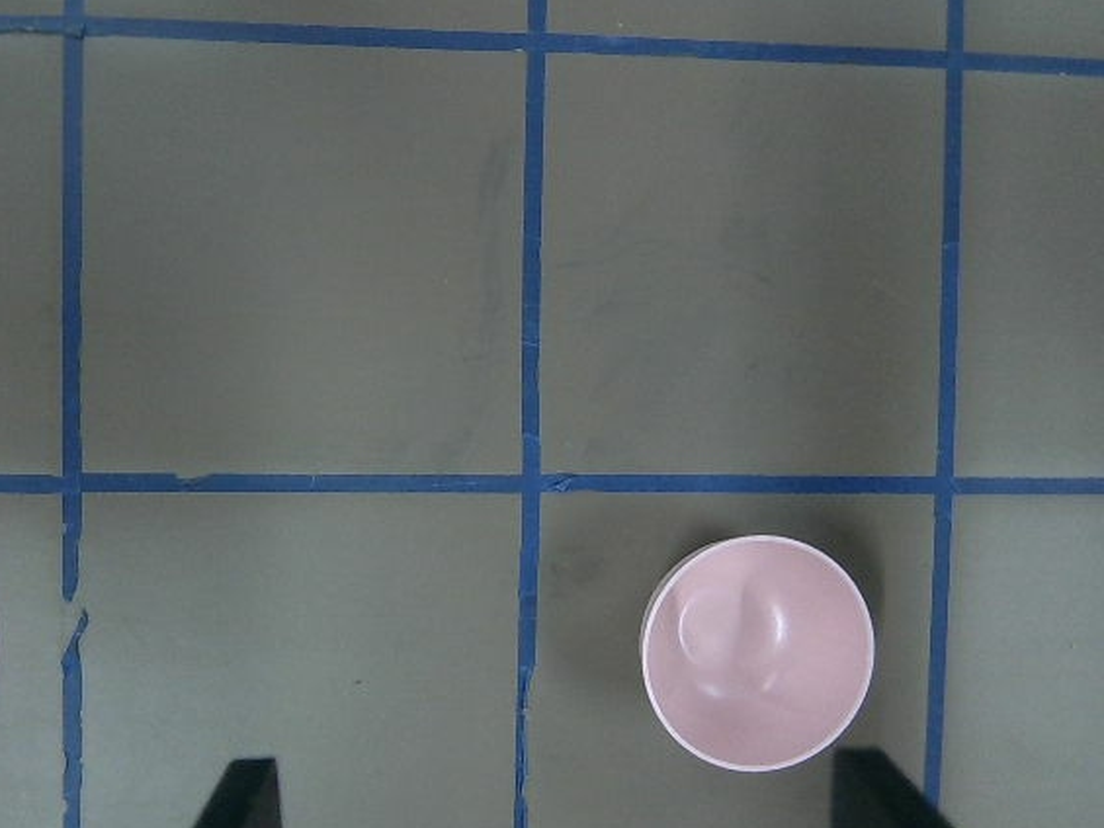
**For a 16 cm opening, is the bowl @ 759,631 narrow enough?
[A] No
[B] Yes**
B

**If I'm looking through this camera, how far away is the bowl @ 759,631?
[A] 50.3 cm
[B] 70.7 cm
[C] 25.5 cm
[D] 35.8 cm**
A

